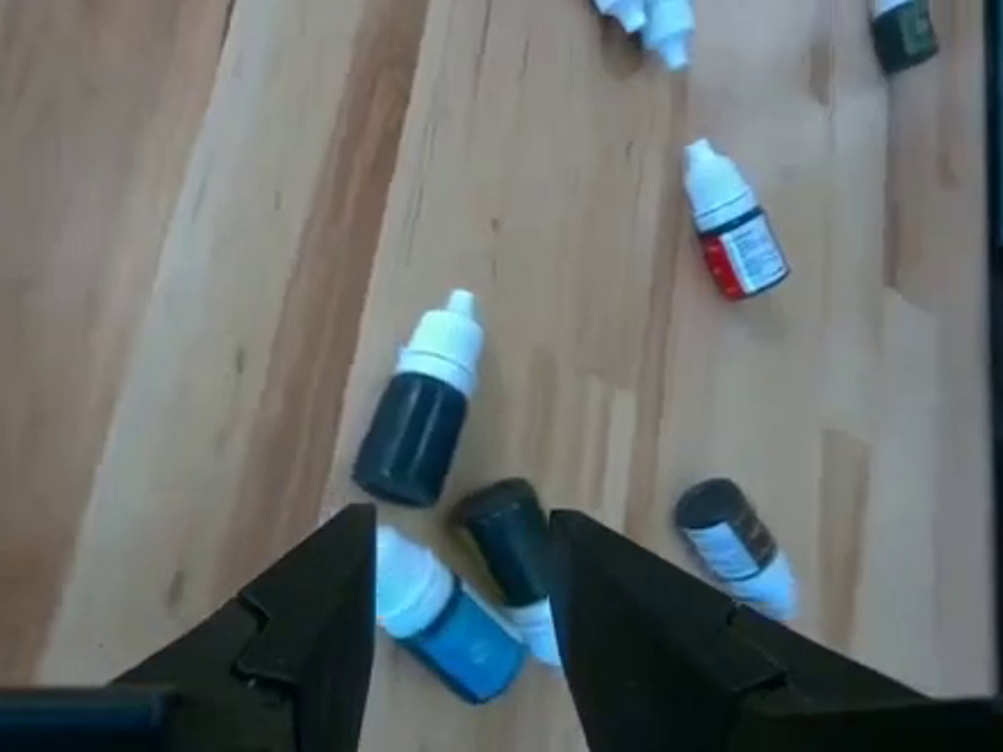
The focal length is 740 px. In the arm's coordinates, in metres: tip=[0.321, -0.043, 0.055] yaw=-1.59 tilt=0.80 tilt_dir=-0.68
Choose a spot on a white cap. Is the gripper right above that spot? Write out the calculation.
White cap: at (443, 347)
Going straight down, the gripper lands at: (323, 563)
Offset right in the image ≈ 0.018 m
Offset up in the image ≈ 0.044 m
Image right, in the arm's axes = (cos(yaw), sin(yaw)) = (cos(-1.59), sin(-1.59)) = (-0.019, -1.000)
Image up, in the arm's axes = (-sin(yaw), cos(yaw)) = (1.000, -0.019)
Move = offset right × image right + offset up × image up = 0.018 × (-0.019, -1.000) + 0.044 × (1.000, -0.019) = (0.044, -0.019) m
Target = tip + move = (0.321, -0.043) + (0.044, -0.019) = (0.365, -0.062) m
Length of the move = √(0.044² + (-0.019)²) = 0.048 m
Lined up (within 0.02 m)? 0.048 ≥ 0.02, so no
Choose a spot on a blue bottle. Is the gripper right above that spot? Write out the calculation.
Blue bottle: at (445, 632)
Going straight down, the gripper lands at: (323, 563)
Offset right in the image ≈ 0.020 m
Offset up in the image ≈ -0.014 m
Image right, in the arm's axes = (cos(yaw), sin(yaw)) = (cos(-1.59), sin(-1.59)) = (-0.019, -1.000)
Image up, in the arm's axes = (-sin(yaw), cos(yaw)) = (1.000, -0.019)
Move = offset right × image right + offset up × image up = 0.020 × (-0.019, -1.000) + (-0.014) × (1.000, -0.019) = (-0.014, -0.020) m
Target = tip + move = (0.321, -0.043) + (-0.014, -0.020) = (0.307, -0.063) m
Length of the move = √((-0.014)² + (-0.020)²) = 0.024 m
Lined up (within 0.02 m)? 0.024 ≥ 0.02, so no
